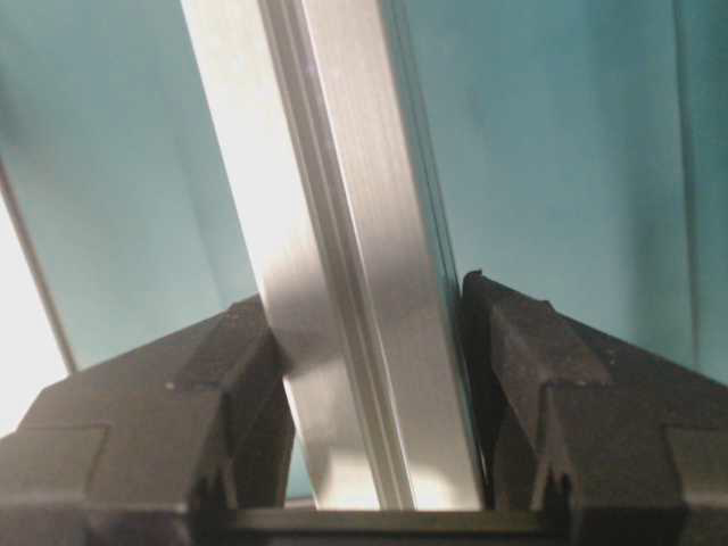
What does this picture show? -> A close-up from a gripper camera shows two dark gripper fingers on either side of a long, shiny silver metal bar or handle, with a blue-green surface behind it.
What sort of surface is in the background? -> The background is a smooth, plain teal surface with a few straight lines or edges.
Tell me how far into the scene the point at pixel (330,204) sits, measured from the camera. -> 11.9 cm
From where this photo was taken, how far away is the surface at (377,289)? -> 12.3 cm
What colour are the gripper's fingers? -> Dark grey or black
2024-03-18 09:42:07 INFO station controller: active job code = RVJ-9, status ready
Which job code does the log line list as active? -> RVJ-9
